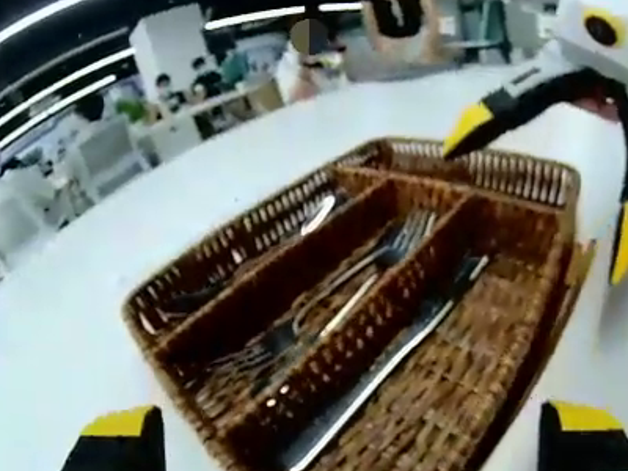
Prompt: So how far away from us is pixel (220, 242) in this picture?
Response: Approximately 11.6 inches.

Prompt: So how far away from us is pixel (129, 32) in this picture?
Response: Approximately 122.8 inches.

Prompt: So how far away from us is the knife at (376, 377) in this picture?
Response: Approximately 6.9 inches.

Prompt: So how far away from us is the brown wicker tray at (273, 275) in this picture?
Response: Approximately 9.4 inches.

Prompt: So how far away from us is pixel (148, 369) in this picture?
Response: Approximately 9.3 inches.

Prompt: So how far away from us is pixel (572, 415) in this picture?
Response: Approximately 2.6 inches.

